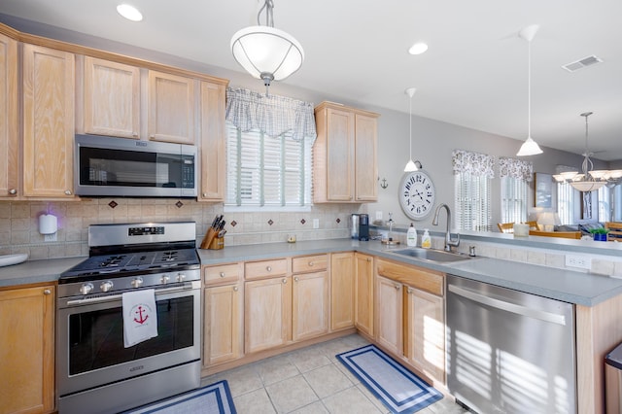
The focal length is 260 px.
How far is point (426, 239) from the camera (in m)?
2.535
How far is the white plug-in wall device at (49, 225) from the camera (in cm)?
197.8
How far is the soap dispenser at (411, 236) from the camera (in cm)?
264.0
